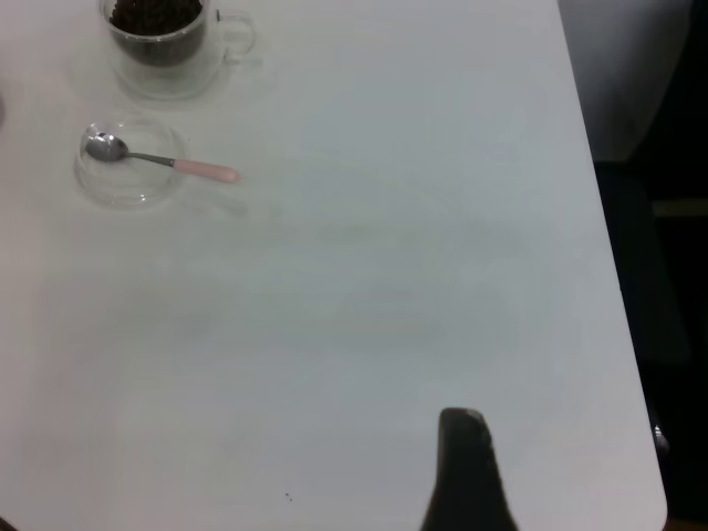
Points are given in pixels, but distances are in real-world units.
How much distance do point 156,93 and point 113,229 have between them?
13.9 centimetres

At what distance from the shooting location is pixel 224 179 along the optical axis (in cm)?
52.6

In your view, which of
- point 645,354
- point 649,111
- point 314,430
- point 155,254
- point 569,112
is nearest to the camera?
point 314,430

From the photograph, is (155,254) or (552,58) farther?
(552,58)

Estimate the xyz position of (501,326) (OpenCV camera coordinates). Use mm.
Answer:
(114, 41, 503)

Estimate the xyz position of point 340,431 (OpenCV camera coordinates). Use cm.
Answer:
(-0.5, 10.9, 45.9)

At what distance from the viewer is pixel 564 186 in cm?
56.6

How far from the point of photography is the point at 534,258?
53.2cm

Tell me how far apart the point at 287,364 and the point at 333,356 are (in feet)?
0.111

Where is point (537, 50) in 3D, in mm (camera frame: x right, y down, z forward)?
(177, -208, 638)

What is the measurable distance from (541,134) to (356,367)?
10.72 inches

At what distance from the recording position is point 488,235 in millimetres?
540

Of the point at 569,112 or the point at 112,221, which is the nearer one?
the point at 112,221

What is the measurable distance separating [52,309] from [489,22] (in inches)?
18.44

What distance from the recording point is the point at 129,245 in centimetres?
51.7

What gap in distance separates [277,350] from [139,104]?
0.838 feet

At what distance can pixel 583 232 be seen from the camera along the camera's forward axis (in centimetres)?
54.6

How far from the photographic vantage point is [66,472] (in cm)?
43.7

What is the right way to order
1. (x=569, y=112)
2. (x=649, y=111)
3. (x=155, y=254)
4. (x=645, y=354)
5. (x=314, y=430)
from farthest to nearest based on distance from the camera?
(x=649, y=111) → (x=645, y=354) → (x=569, y=112) → (x=155, y=254) → (x=314, y=430)

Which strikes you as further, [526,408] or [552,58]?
[552,58]

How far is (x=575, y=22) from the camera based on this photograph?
91.2 cm

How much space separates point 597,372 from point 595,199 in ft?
0.499

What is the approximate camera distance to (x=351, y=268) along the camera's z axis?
1.702ft
